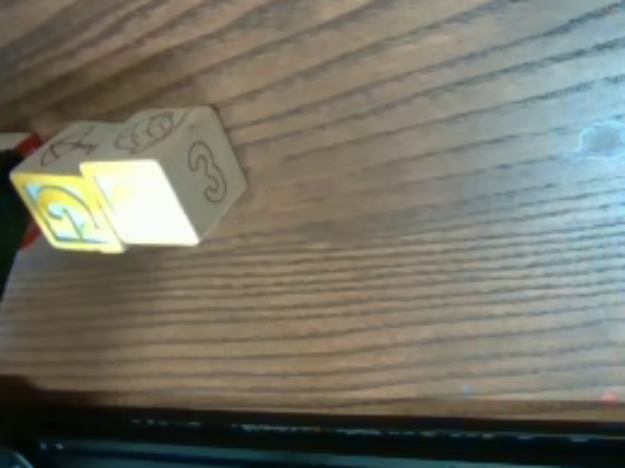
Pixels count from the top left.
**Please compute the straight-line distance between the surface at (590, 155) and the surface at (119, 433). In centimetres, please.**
27.3

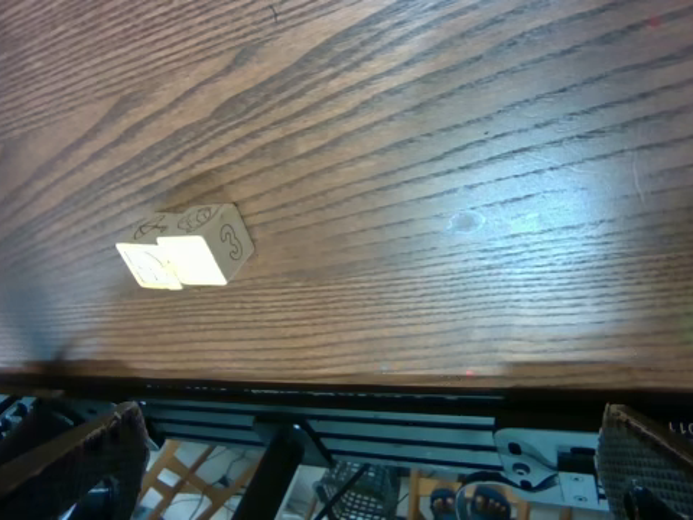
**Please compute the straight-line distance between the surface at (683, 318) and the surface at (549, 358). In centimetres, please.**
6.3

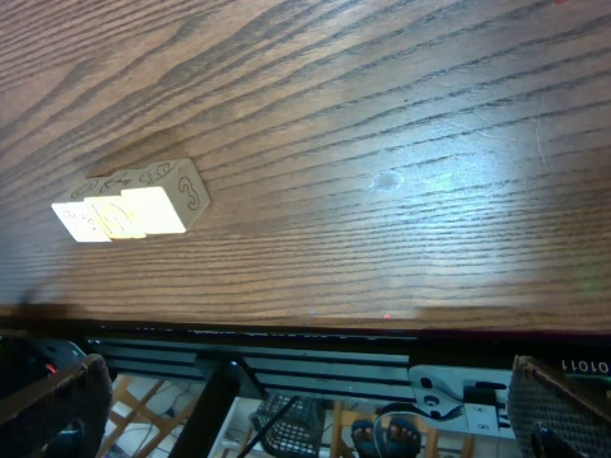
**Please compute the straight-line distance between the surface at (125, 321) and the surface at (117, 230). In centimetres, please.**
16.8

